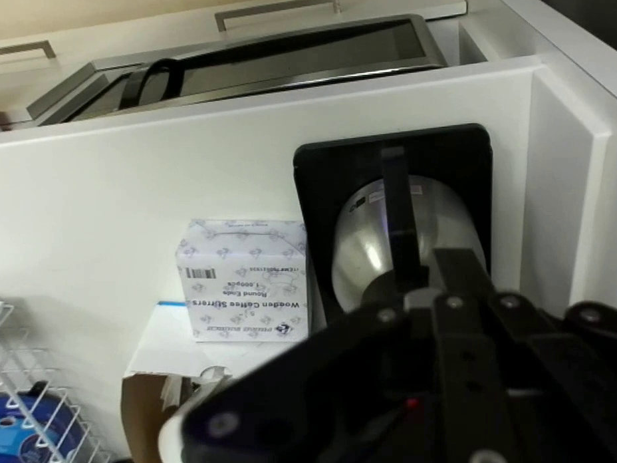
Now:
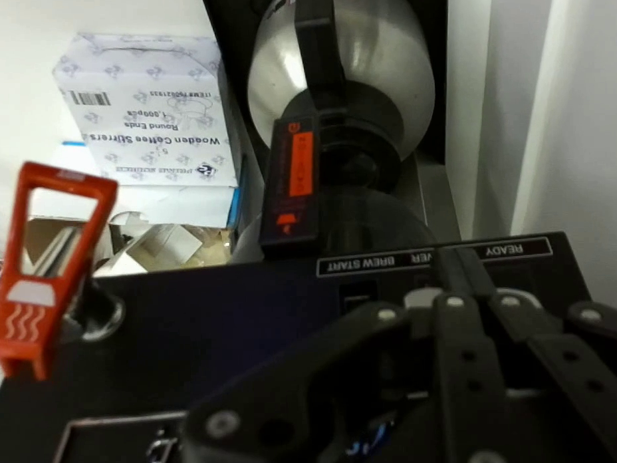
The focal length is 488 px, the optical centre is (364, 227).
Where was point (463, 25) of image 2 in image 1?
[502, 210]
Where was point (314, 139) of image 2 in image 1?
hidden
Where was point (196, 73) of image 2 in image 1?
[289, 253]
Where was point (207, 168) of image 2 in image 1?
[285, 327]
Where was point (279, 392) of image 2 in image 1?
on the gripper
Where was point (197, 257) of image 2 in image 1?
hidden
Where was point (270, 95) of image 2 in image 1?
[356, 276]
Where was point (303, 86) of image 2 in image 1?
[382, 270]
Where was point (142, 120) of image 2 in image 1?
[238, 289]
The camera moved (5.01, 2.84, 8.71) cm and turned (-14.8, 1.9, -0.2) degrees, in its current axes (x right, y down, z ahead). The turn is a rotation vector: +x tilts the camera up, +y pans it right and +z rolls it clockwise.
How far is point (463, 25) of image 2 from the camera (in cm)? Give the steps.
Match in image 1: (502, 210)
Lens distortion: small
Without the rotation = (502, 210) rotated by (14.8, -1.9, 0.2) degrees = (490, 81)
Shift in y = 81 - 25 = 56 px
Pixels from centre = 81 - 227 = -146 px
Depth = (focal length * move down - pixels from centre * move ahead) / shift = (488 * 2.84 - (-146) * 8.71) / 56 = (1385.92 - (-1271.66)) / 56 = 2657.58 / 56 = 47.5 cm
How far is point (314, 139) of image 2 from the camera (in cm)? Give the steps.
Match in image 1: hidden, so can't triangulate
Depth by eye ≈ 23.4 cm
